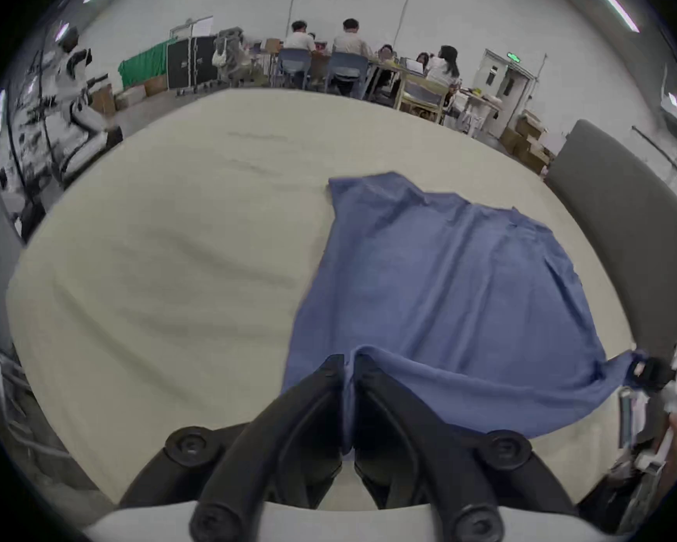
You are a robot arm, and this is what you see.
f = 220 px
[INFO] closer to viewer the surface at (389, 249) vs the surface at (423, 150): The surface at (389, 249).
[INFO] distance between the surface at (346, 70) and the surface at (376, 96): 160.9 cm.
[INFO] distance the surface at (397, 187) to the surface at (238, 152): 36.3 cm.
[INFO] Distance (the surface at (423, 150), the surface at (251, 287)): 65.4 cm.
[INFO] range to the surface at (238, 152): 42.7 cm.
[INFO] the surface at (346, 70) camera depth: 193.2 cm.
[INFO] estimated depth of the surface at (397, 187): 37.9 cm.
